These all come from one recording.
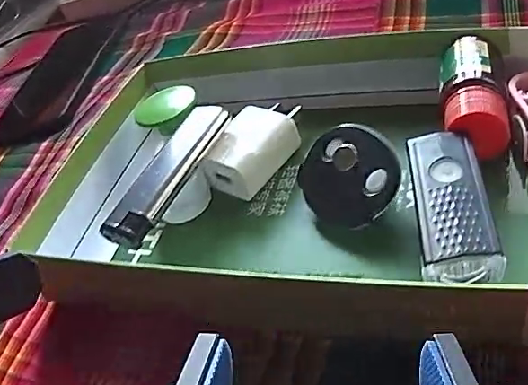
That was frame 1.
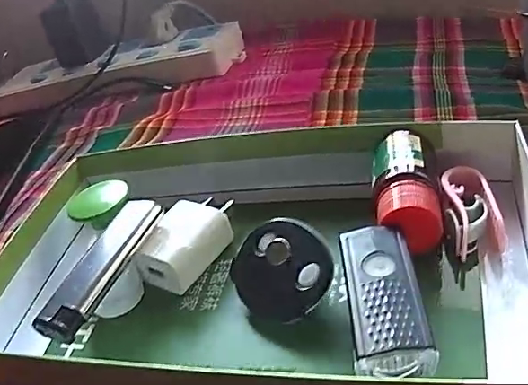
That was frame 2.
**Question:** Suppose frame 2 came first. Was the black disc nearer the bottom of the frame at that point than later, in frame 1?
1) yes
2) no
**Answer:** 1) yes

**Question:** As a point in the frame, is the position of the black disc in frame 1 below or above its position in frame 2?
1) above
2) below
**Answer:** 1) above

